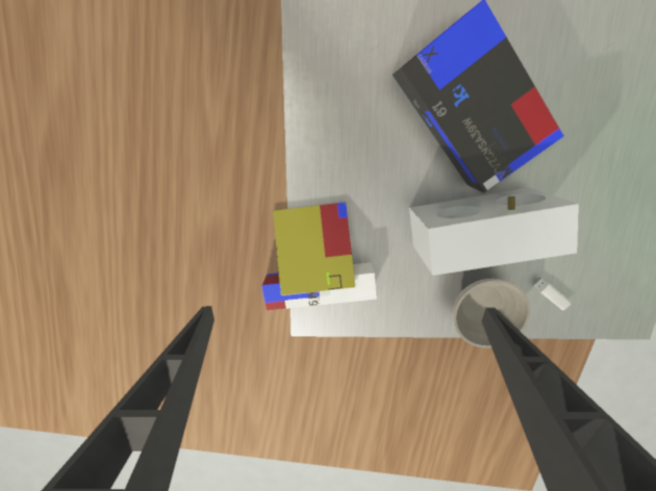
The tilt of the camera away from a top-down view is 18 deg.
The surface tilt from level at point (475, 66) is 0 deg.
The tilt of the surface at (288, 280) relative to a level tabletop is 25 deg.
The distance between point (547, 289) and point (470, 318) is 9.4 cm.
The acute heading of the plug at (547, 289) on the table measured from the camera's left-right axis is 38 deg.
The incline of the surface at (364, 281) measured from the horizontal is 0 deg.
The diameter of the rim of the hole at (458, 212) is 4.3 cm.
